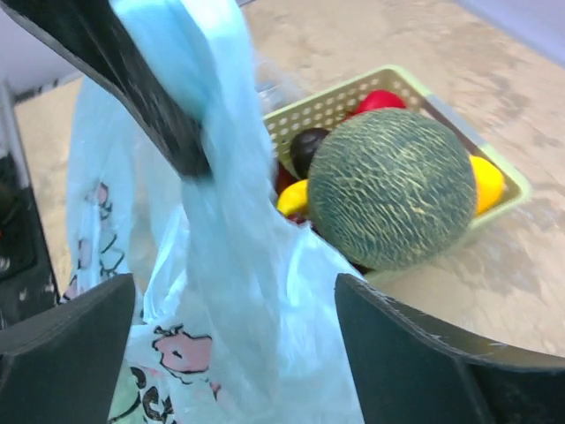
Input: If one arm comes in from the left edge of the photo and another from the right, which arm is nearer to the melon, right or left?
1: left
2: right
Output: 2
Input: If the melon were nudged away from the picture's centre line, which way would it travel, right or left?
1: right
2: left
Output: 1
